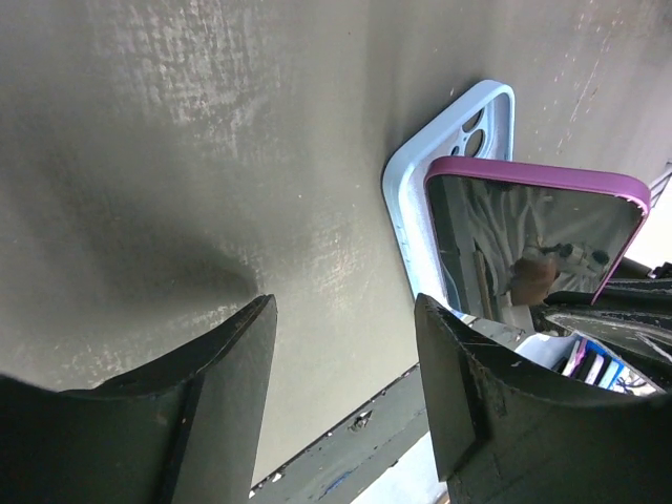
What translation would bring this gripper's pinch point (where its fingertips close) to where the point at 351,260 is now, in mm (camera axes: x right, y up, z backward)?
(3, 16, -32)

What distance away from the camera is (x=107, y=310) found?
115mm

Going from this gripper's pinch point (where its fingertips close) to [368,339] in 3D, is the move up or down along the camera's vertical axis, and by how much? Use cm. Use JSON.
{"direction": "down", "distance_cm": 2.9}

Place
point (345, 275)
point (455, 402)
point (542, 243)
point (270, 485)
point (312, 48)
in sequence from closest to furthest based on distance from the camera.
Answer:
1. point (455, 402)
2. point (312, 48)
3. point (542, 243)
4. point (345, 275)
5. point (270, 485)

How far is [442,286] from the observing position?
22.9 centimetres

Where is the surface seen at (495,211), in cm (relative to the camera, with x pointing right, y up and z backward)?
(5.6, 1.5, -14.8)

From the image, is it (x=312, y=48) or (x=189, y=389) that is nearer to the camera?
(x=189, y=389)

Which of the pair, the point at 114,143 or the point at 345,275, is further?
the point at 345,275

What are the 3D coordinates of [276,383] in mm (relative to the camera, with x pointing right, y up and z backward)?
(-30, -60, -189)

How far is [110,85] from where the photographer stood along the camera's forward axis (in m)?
0.09

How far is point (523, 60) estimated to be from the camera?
0.20m

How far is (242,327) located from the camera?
11.0cm

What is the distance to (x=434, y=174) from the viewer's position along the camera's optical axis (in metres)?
0.14

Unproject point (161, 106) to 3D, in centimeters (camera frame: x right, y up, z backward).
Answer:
(-4.4, 3.5, -9.8)

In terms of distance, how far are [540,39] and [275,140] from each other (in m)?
0.15

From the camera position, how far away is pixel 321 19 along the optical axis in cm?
11.6

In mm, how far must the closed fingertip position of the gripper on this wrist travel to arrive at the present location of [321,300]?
33

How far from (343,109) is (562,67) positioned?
0.16 metres

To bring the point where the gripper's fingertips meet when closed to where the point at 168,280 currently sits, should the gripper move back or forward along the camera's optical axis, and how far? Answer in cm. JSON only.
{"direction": "back", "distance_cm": 2.6}

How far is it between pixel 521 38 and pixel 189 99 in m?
0.16

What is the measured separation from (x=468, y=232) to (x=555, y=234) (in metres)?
0.03

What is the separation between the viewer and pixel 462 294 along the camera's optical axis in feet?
0.73

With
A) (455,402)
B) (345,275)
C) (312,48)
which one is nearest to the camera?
(455,402)

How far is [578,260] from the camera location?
6.14 inches

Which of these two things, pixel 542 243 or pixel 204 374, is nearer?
pixel 204 374

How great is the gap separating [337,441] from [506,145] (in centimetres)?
20.3

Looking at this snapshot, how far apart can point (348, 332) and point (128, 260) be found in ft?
0.40
